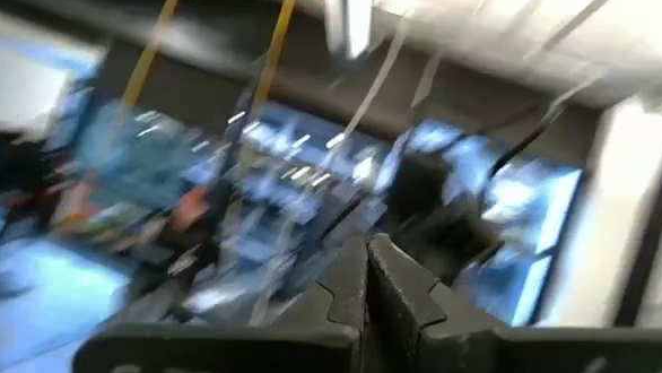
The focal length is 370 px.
Operator: If you stretched a string from the spot at (52, 109) straight to the spot at (110, 230), how long would it be?
Robot: about 1.79 meters
Operator: The spot at (137, 132) to the spot at (224, 16), how far?
Robot: about 1.42 meters
Operator: Find the depth of the spot at (224, 16).
Robot: about 3.54 meters
